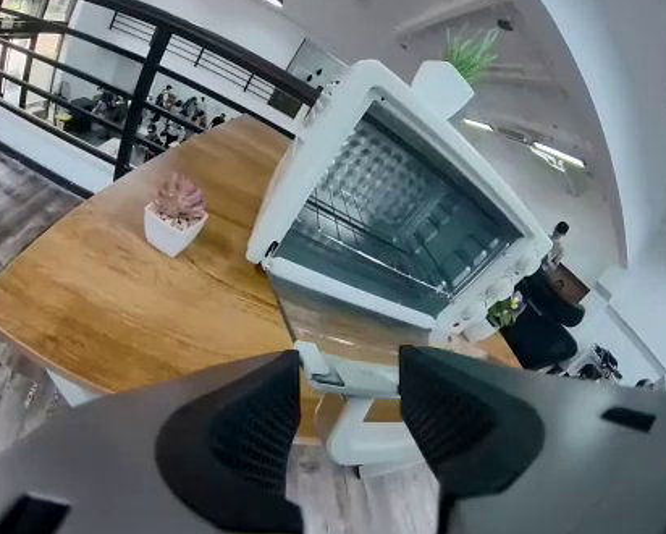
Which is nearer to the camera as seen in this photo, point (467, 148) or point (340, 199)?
point (467, 148)

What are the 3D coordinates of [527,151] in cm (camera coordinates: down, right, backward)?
(-240.1, 422.8, -399.0)

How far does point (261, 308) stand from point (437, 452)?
0.239 metres

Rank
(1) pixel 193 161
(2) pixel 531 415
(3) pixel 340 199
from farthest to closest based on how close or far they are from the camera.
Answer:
(3) pixel 340 199, (1) pixel 193 161, (2) pixel 531 415

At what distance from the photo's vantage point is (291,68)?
4.789m

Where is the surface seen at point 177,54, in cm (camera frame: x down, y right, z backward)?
(-414.0, -326.4, -336.2)

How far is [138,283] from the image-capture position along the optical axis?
206 millimetres

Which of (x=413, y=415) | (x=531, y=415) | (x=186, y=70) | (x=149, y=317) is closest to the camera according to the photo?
(x=531, y=415)

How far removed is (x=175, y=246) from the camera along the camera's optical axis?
238 mm

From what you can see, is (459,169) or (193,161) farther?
(193,161)

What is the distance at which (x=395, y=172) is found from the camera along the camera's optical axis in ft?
1.586

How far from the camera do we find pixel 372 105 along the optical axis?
0.198 metres

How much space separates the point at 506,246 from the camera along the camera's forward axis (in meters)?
0.341

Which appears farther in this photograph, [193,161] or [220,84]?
[220,84]

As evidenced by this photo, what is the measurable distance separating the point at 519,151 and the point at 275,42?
20.098 feet

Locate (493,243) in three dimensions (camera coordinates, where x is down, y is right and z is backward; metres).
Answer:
(-0.034, 0.271, -0.363)

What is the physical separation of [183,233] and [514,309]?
61.8cm

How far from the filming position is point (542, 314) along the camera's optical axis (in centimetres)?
83.7

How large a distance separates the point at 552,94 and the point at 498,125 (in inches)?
67.67

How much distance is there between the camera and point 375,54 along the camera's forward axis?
4187mm

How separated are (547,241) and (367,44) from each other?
239.60 inches

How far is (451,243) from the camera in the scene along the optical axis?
1.471 feet

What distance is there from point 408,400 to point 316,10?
630.0cm
